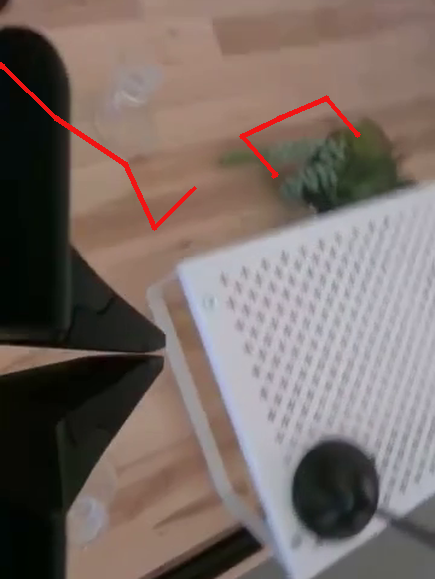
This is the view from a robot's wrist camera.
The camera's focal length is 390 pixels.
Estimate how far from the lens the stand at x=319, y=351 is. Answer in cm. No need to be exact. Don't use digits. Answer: Twenty-eight centimetres.
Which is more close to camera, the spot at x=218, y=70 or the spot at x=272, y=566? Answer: The spot at x=218, y=70.
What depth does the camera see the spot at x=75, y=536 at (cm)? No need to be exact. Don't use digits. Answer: Thirty-four centimetres.
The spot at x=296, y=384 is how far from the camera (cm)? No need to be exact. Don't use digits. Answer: Twenty-seven centimetres.
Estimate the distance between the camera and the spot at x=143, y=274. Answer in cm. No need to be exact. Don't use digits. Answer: Thirty-nine centimetres.
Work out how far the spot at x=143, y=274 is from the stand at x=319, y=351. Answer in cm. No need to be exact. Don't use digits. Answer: Twenty centimetres.
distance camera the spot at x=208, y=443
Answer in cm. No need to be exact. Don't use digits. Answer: Forty centimetres.
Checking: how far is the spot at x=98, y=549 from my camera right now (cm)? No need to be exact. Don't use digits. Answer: Thirty-five centimetres.
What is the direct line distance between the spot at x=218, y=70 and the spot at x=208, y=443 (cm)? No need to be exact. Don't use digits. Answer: Forty centimetres.
